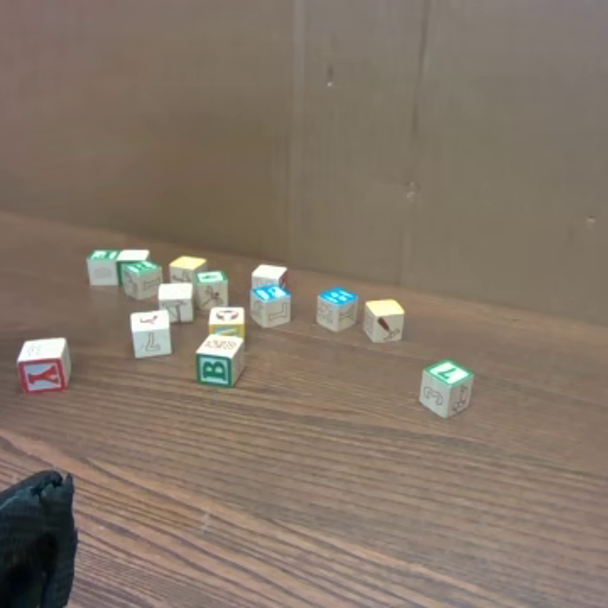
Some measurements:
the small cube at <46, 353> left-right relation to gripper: left
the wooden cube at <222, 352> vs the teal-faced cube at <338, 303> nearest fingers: the wooden cube
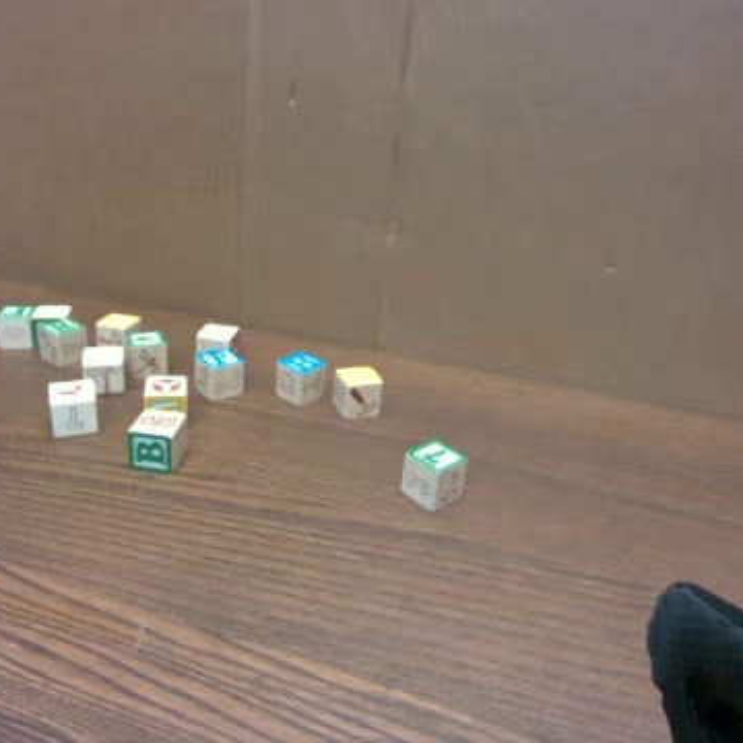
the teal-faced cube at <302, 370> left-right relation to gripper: left
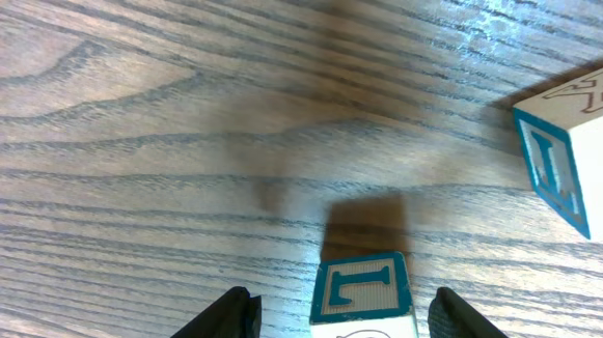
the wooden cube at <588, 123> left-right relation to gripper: right
